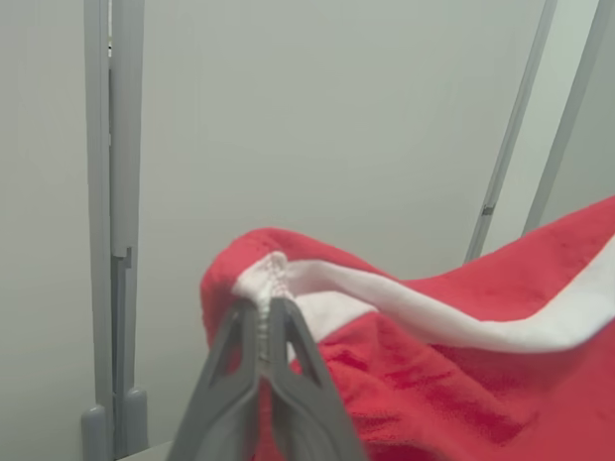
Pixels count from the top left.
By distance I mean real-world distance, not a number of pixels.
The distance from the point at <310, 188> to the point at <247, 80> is 22.9 cm.
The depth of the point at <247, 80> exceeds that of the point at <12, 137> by 20.9 cm.
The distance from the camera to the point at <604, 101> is 105.4 cm.
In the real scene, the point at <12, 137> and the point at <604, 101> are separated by 108.4 cm, point to point.
